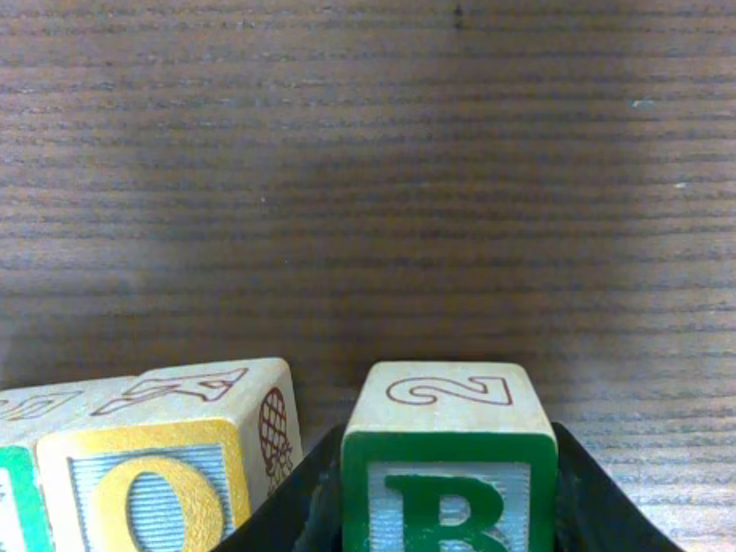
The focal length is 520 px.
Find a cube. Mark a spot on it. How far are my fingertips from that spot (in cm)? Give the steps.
Where the fingertips would meet: pixel (431, 456), depth ≈ 9.5 cm
Cube: pixel (450, 447), depth ≈ 7.1 cm
Ahead = object depth - fingertip depth = 7.1 - 9.5 = -2.4 cm
Right of the fingertips ≈ 0.3 cm
Down from the fingertips ≈ -1.0 cm
Straight-line distance = √(ahead² + right² + down²) = √((-2.4)² + 0.3² + (-1.0)²) = 2.6 cm
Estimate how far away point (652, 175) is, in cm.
10.1
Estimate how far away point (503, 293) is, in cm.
10.3
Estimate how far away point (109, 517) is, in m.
0.07
